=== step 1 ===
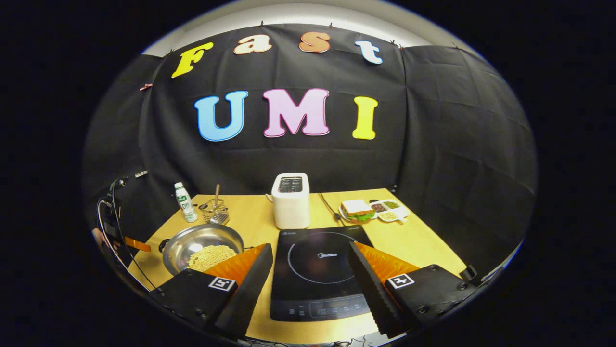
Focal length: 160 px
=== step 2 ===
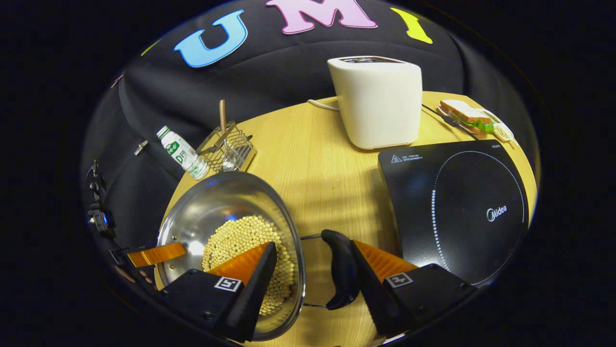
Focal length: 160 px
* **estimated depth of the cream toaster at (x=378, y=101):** 16 centimetres
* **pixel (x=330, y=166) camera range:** 25 centimetres
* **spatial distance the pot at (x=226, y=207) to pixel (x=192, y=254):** 13 centimetres
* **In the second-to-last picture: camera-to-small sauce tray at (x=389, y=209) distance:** 60 centimetres
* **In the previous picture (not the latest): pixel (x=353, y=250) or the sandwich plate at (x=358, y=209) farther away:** the sandwich plate at (x=358, y=209)
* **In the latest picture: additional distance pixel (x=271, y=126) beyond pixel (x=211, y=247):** 22 centimetres
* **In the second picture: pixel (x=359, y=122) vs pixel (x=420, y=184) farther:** pixel (x=359, y=122)
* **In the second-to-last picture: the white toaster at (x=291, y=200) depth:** 48 centimetres
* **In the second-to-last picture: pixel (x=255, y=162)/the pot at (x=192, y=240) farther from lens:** pixel (x=255, y=162)
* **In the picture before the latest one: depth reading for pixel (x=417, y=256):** 33 centimetres
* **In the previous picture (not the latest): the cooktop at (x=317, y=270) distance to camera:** 30 centimetres
